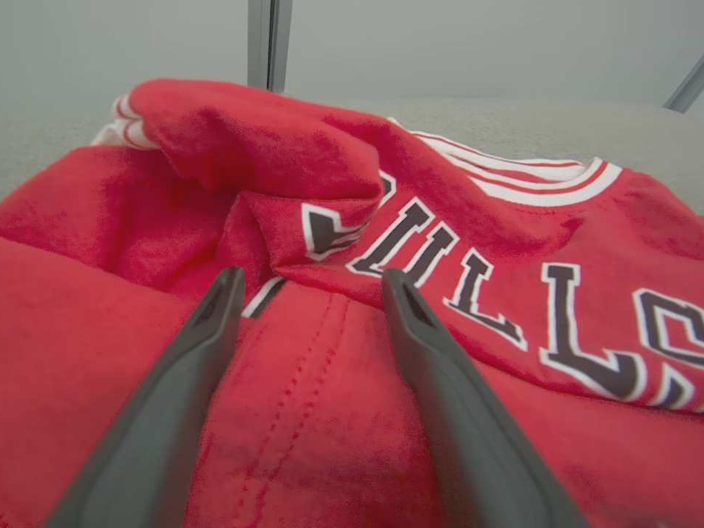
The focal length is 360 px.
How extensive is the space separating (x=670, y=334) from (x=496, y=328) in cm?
5.7

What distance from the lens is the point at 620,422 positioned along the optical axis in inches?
4.13

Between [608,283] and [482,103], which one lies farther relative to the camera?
[482,103]

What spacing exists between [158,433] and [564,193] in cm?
22.1

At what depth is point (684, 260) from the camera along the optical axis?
16.2 cm

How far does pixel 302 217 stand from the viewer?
0.104m

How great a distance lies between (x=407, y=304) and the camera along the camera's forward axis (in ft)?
0.299

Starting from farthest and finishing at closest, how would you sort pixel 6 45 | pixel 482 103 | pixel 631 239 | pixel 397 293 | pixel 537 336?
pixel 6 45 → pixel 482 103 → pixel 631 239 → pixel 537 336 → pixel 397 293

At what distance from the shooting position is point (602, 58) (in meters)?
0.759

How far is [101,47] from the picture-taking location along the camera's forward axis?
418 mm

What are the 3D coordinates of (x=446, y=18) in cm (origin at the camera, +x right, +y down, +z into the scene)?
(15.6, -40.3, 58.4)

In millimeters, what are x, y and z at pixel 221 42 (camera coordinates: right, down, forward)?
(-180, -306, 471)

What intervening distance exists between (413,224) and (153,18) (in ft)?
1.591

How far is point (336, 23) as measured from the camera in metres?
0.525

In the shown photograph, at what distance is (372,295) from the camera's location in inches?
4.40

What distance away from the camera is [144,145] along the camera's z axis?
10.3 centimetres

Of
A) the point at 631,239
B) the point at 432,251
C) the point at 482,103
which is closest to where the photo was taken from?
the point at 432,251

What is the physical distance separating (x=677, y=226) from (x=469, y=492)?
192 millimetres

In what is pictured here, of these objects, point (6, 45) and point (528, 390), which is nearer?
point (528, 390)

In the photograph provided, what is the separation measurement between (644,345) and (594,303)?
0.020 meters

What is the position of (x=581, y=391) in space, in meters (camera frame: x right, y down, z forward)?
(0.065, 0.036, 0.107)

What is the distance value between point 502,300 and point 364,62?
56.8cm

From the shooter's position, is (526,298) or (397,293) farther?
(526,298)
